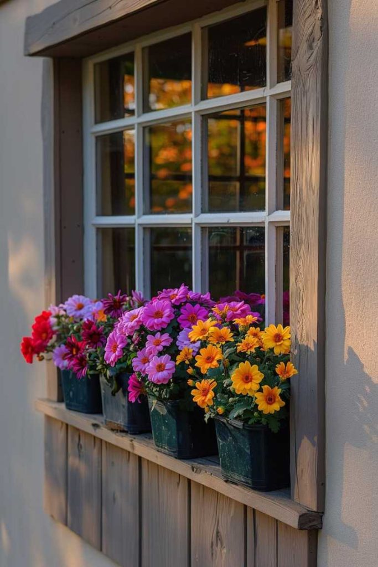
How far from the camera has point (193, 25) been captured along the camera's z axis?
8.77ft

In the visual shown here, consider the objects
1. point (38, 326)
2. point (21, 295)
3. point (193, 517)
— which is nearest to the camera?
point (193, 517)

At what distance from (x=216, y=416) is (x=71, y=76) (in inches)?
66.0

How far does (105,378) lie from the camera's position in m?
2.69

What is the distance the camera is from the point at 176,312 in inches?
95.3

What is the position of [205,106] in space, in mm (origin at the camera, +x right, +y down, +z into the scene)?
(51, -545, 2625)

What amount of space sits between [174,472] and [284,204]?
86cm

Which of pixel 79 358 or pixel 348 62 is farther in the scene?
pixel 79 358

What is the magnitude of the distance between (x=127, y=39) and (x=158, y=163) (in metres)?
0.45

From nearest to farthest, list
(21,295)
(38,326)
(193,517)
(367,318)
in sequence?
(367,318), (193,517), (38,326), (21,295)

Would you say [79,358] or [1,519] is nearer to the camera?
[79,358]

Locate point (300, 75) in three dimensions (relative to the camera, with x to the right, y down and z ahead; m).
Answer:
(0.27, -0.50, 2.04)

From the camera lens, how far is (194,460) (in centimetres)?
241

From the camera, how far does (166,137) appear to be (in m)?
2.87

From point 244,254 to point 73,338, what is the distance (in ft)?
2.30

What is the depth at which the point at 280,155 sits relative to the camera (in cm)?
234

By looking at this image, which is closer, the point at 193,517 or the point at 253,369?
the point at 253,369

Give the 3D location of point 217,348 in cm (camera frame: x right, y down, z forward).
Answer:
(7, 16, 213)

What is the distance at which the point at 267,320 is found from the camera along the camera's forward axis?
7.80 feet

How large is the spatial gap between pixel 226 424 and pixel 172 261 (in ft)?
2.79

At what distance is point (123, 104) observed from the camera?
3.10 metres

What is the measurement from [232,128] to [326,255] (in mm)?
697

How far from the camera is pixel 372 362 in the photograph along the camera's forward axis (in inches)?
74.2
